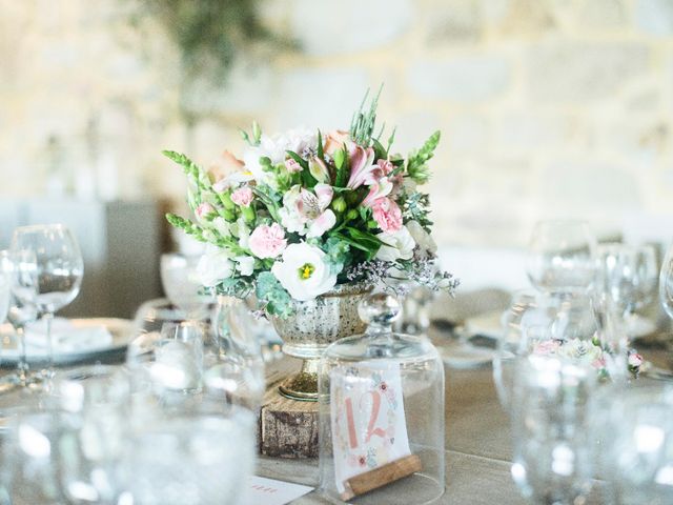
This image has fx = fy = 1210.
Please, the length of the wine glass at (46, 273)?
1. 0.12 metres
2. 0.21 metres
=> 2
need width of the wine glass at (46, 273)
1. 0.06 metres
2. 0.16 metres
3. 0.09 metres
4. 0.27 metres
=> 3
What's nearer the camera in this picture, the silver mercury glass vase or the white napkin at (65, 337)?
1. the white napkin
2. the silver mercury glass vase
=> 2
Grasp planning: width of the table number card?
1. 0.14 metres
2. 0.08 metres
3. 0.25 metres
4. 0.43 metres
=> 2
Measure the silver mercury glass vase for me, longest side.
1. 0.16 metres
2. 0.23 metres
=> 1
What length does the table number card have?
1. 0.14 metres
2. 0.08 metres
=> 1
